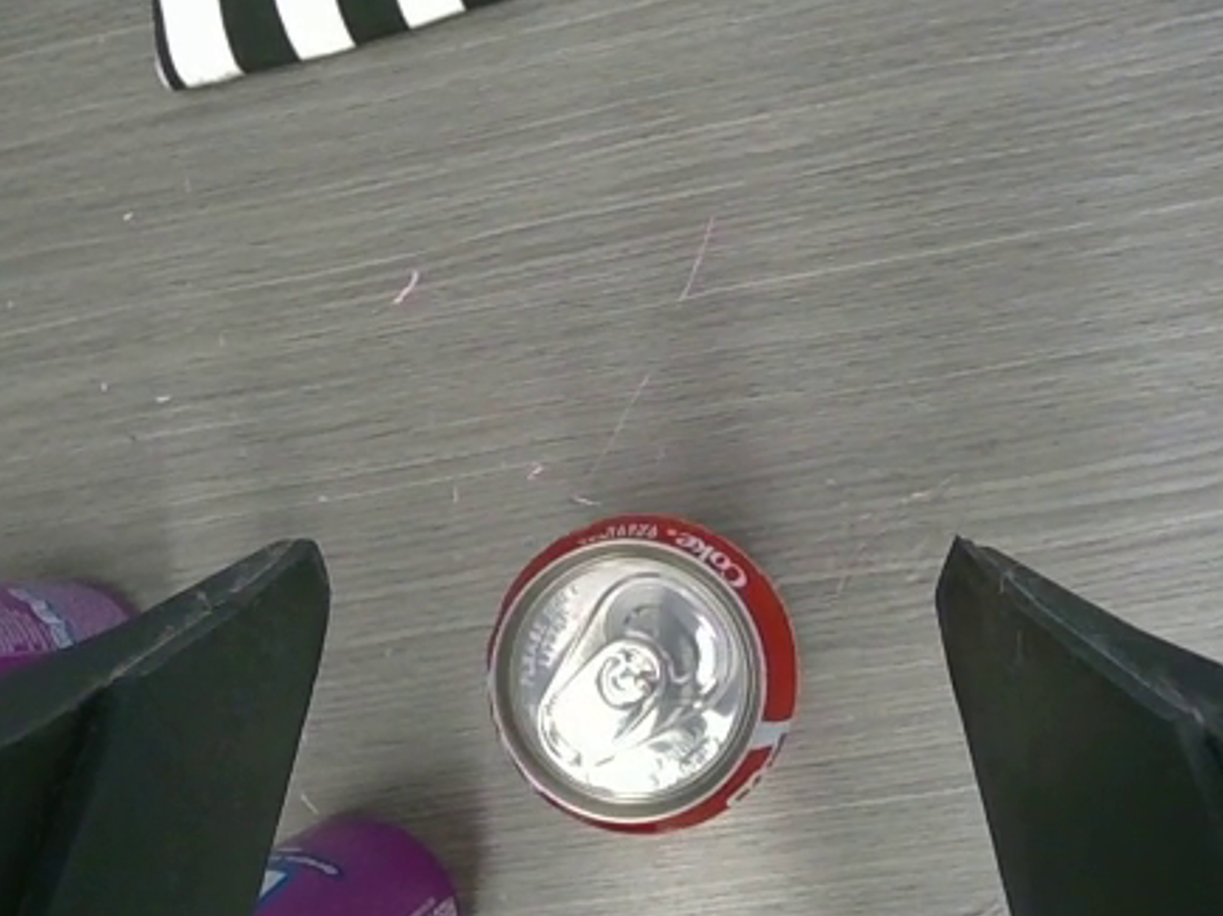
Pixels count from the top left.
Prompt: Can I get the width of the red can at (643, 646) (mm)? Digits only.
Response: 61

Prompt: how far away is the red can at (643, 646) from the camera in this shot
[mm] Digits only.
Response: 213

